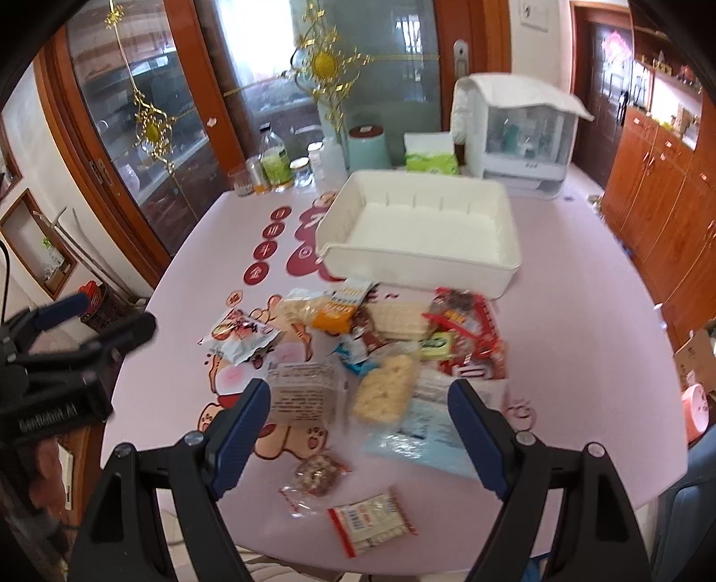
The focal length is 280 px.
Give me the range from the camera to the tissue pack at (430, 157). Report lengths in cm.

The range from the camera to the tissue pack at (430, 157) is 56.6cm.

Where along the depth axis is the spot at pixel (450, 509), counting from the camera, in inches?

In camera coordinates, the spot at pixel (450, 509) has a depth of 9.3in.

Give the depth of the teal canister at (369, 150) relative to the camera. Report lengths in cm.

The z-distance from the camera to the teal canister at (369, 150) is 57.2cm.

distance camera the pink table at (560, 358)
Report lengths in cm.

The estimated depth of the pink table at (560, 358) from the camera is 31.6cm.

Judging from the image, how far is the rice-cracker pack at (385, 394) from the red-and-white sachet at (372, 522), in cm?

The segment joining the rice-cracker pack at (385, 394) and the red-and-white sachet at (372, 522) has a length of 15.0cm.

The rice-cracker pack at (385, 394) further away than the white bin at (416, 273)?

Nope.

